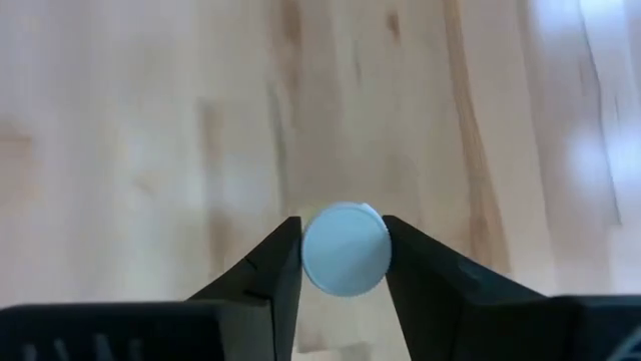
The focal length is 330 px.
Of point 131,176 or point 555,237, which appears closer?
point 131,176

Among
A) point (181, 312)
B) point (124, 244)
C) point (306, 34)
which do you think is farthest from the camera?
point (306, 34)

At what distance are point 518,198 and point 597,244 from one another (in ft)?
0.219

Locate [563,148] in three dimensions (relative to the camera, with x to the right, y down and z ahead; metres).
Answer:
(0.170, -0.021, 0.223)

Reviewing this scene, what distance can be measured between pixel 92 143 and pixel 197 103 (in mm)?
63

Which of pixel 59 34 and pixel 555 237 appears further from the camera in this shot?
pixel 555 237

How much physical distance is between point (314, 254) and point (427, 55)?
0.177 meters

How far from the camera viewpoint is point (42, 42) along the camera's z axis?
0.184 meters

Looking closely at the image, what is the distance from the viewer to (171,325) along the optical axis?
0.034 m

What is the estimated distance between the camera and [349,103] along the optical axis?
20.5cm

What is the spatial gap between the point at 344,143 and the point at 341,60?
5.3 cm

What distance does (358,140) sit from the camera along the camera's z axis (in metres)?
0.204

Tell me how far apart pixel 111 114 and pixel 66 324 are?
185 mm

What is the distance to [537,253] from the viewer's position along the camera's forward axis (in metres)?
0.215

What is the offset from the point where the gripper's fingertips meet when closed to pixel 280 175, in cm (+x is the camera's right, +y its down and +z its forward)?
(-3.3, -2.0, 8.7)

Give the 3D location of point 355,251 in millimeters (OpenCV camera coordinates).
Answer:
(10, 20, 91)

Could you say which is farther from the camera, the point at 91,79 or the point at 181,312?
the point at 91,79

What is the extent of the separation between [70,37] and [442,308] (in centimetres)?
23.3

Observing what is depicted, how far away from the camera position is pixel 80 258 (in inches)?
7.02

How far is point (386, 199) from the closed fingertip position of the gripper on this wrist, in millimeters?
100

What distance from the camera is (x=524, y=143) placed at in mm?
220

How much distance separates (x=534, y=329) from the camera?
42mm

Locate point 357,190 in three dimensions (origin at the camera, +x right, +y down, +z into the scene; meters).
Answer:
(0.024, 0.007, 0.202)

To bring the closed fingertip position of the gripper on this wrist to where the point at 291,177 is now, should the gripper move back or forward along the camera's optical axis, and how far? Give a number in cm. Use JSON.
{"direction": "forward", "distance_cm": 8.8}

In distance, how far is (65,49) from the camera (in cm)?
18.5

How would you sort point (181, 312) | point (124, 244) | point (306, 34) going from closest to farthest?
point (181, 312)
point (124, 244)
point (306, 34)

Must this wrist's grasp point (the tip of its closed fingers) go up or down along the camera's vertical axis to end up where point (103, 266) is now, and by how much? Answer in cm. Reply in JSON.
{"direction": "down", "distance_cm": 3.0}
